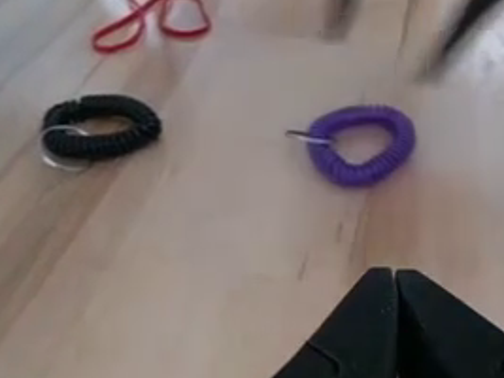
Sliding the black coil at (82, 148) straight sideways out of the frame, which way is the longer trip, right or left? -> right
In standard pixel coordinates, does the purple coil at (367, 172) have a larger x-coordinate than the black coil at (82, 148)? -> yes
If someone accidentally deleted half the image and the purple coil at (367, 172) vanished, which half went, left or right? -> right
